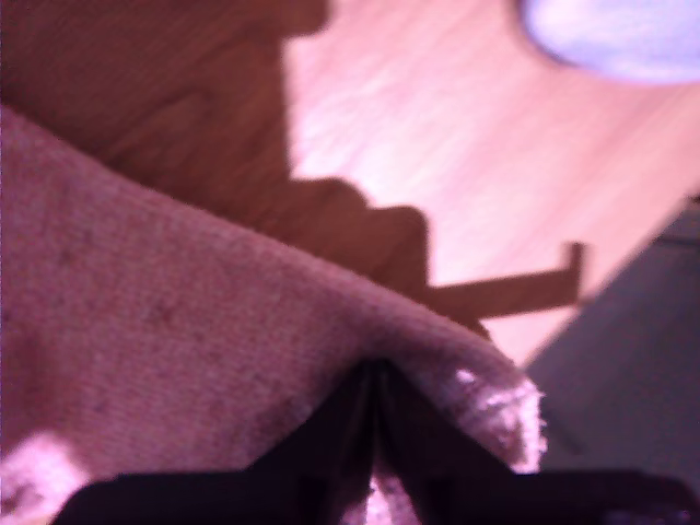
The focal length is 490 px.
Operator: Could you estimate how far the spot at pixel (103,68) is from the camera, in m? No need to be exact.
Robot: The depth is 0.11m.
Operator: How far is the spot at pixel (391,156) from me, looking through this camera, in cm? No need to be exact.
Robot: 12cm.
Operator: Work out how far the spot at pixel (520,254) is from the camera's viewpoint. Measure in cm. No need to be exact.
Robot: 14cm from the camera.
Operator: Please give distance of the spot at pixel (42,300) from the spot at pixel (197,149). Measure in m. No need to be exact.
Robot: Best guess: 0.05m.
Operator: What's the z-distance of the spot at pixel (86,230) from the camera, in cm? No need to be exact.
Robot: Roughly 11cm.
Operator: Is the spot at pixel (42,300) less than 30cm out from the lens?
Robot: yes
